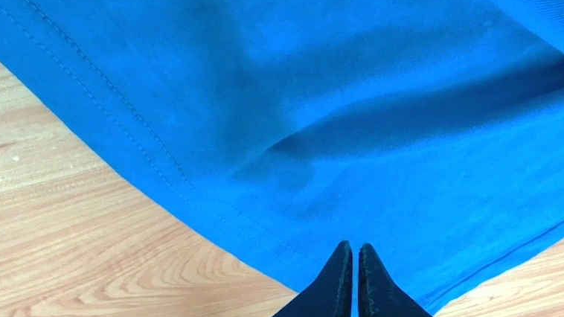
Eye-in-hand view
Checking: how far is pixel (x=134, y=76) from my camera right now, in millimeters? about 149 millimeters
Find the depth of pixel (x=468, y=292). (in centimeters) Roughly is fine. about 24 centimeters
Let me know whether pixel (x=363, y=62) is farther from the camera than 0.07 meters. yes
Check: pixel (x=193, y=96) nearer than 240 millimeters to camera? yes
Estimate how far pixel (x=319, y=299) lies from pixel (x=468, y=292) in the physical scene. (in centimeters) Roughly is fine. about 17 centimeters
